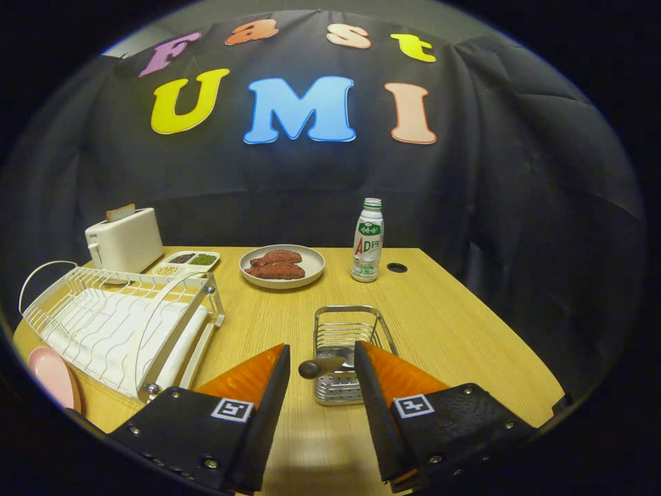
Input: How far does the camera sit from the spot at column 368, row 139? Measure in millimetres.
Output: 658 millimetres.
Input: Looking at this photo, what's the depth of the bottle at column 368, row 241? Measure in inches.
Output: 18.8 inches.
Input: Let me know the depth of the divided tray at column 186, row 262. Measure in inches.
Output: 20.9 inches.
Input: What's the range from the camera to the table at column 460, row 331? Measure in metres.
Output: 0.324 metres.
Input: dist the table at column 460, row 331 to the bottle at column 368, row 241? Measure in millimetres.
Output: 279 millimetres.
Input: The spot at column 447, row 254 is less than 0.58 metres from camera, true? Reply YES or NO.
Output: NO.
